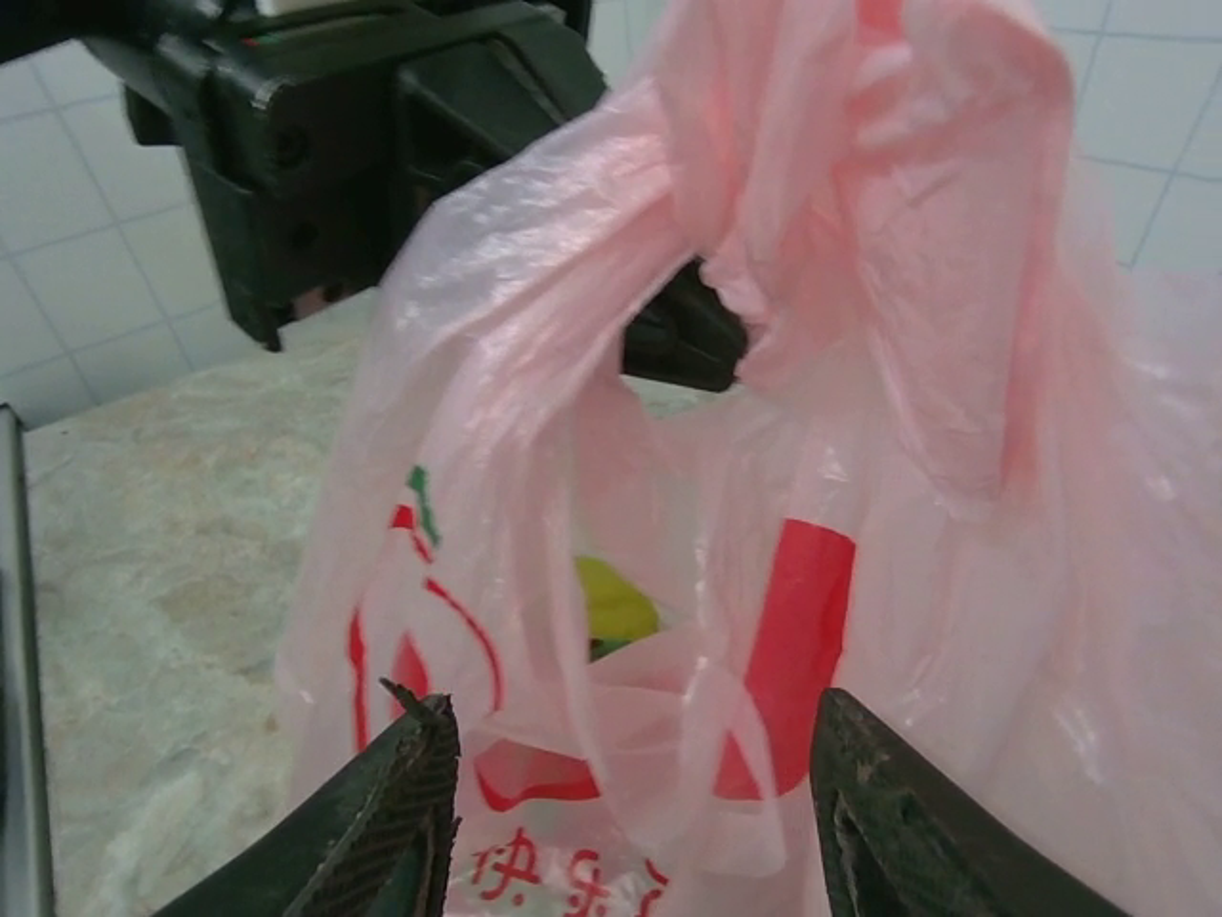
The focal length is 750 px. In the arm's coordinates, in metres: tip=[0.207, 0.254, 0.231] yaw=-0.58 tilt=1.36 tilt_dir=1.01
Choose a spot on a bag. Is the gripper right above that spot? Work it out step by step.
Bag: pixel (804, 128)
Where the gripper would land: below the picture
Offset right in the picture ≈ 0.030 m
Offset up in the picture ≈ 0.065 m
Picture right, in the arm's axes = (cos(yaw), sin(yaw)) = (cos(-0.58), sin(-0.58)) = (0.836, -0.548)
Picture up, in the arm's axes = (-sin(yaw), cos(yaw)) = (0.548, 0.836)
Move = offset right × picture right + offset up × picture up = 0.030 × (0.836, -0.548) + 0.065 × (0.548, 0.836) = (0.061, 0.038) m
New position = tip + move = (0.207, 0.254) + (0.061, 0.038) = (0.268, 0.292) m
Length of the move = √(0.061² + 0.038²) = 0.072 m
Lined up (within 0.02 m)? 0.072 ≥ 0.02, so no
